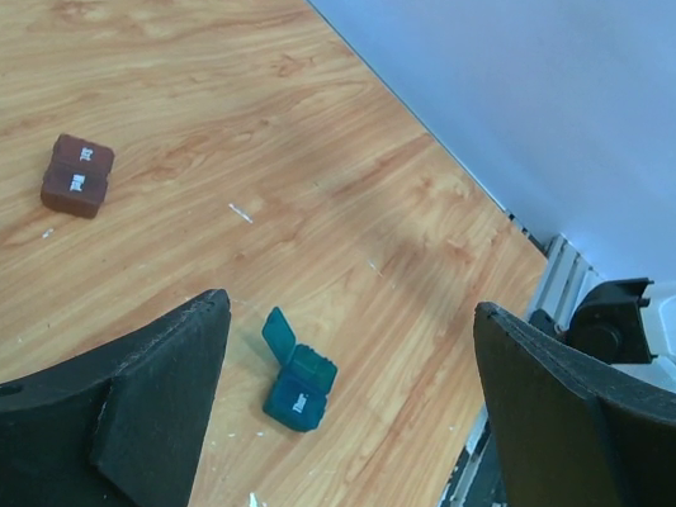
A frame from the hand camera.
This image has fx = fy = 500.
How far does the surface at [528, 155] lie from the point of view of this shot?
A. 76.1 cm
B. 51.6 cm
A. 76.1 cm
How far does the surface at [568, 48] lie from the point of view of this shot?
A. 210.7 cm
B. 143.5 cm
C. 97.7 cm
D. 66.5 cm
D. 66.5 cm
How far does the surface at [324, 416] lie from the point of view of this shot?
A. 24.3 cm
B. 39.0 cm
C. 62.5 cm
B. 39.0 cm
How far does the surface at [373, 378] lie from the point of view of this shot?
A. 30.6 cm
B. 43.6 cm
B. 43.6 cm
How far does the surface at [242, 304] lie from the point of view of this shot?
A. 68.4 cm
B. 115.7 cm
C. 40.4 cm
C. 40.4 cm
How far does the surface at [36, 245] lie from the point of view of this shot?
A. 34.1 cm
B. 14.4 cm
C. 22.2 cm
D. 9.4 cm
A. 34.1 cm
